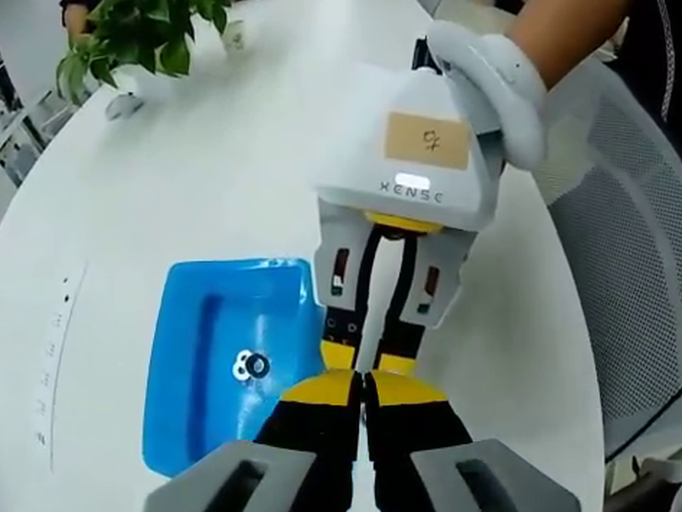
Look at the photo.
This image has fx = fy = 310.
- What's the depth to the spot at pixel (410, 127) in cm? Digits only.
= 8
- Distance from camera: which is greater, the spot at pixel (609, 283) or the spot at pixel (385, 413)?
= spot at pixel (609, 283)
- Okay, the spot at pixel (369, 160) versus the spot at pixel (488, 358): which one's closer to the camera?
= spot at pixel (369, 160)
- What is the direct line distance between the spot at pixel (609, 283) and the spot at pixel (385, 413) in cm? Digits only.
= 31
